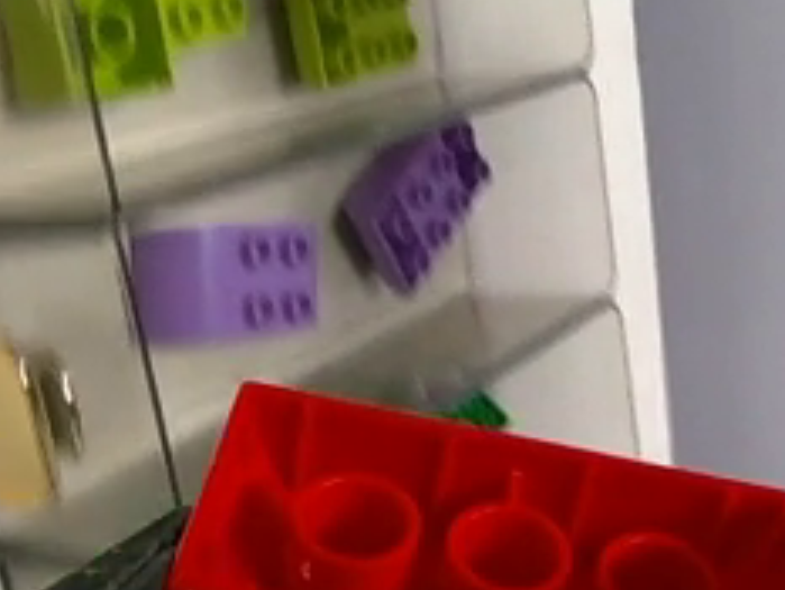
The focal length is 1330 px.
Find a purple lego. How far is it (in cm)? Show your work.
Location: (412, 200)
Endpoints: (375, 162), (457, 227)
Size in pixels = √((457 − 375)² + (227 − 162)²) = 105 px
Physical size ≈ 3.4 cm
Depth = focal length × physical size ÷ size in pixels = 1330 × 3.4 ÷ 105 = 43.1 cm
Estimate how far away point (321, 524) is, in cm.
12.8
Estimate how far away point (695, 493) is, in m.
0.139
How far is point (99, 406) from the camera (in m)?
0.281
